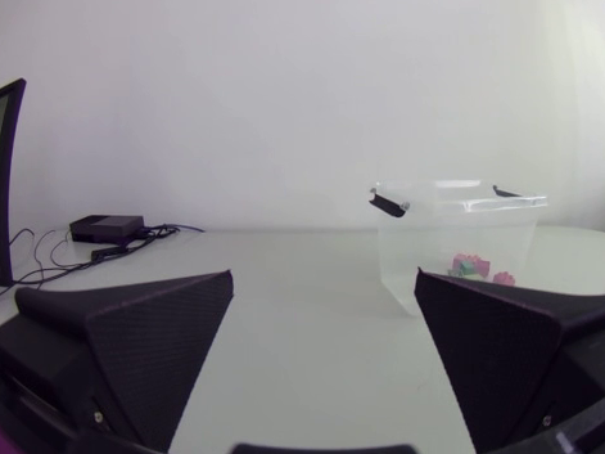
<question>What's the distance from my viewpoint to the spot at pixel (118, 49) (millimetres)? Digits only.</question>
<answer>679</answer>
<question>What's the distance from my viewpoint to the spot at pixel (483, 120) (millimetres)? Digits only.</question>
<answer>699</answer>
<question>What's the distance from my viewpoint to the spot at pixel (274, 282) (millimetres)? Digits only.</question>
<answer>528</answer>
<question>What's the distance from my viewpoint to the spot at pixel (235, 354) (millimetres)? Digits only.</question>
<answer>335</answer>
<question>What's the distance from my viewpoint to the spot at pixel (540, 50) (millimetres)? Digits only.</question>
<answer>600</answer>
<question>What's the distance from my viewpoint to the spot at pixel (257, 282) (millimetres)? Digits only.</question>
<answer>526</answer>
